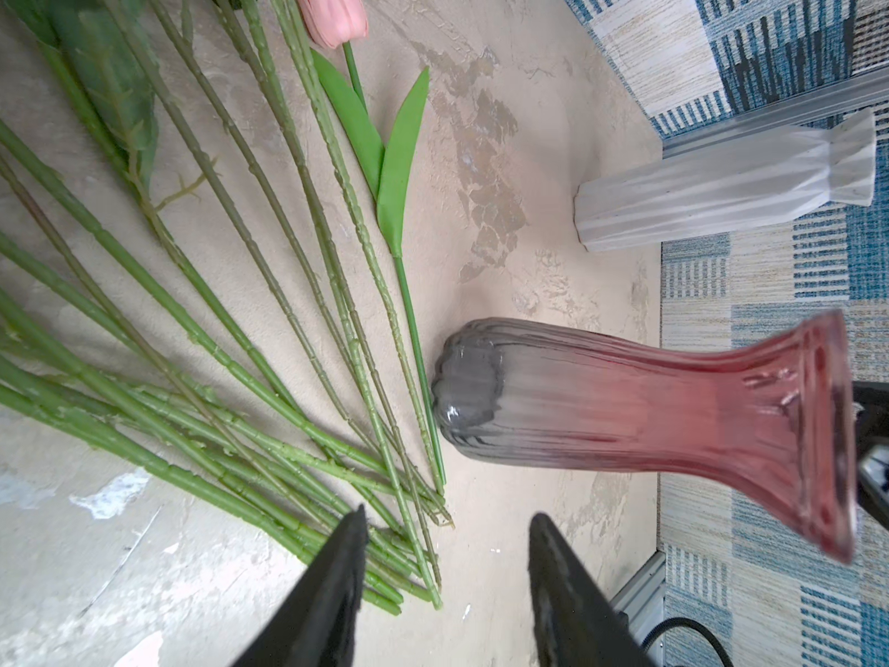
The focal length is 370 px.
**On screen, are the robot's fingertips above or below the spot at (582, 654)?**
Above.

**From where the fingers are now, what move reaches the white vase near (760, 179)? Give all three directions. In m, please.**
0.272 m right, then 0.046 m up, then 0.284 m forward.

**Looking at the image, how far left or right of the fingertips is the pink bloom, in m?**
0.058 m left.

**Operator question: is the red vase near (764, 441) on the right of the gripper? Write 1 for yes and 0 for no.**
1

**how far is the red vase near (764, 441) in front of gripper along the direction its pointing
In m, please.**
Approximately 0.051 m.

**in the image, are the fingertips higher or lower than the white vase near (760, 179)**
Lower.

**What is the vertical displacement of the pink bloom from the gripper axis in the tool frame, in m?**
0.130 m up.

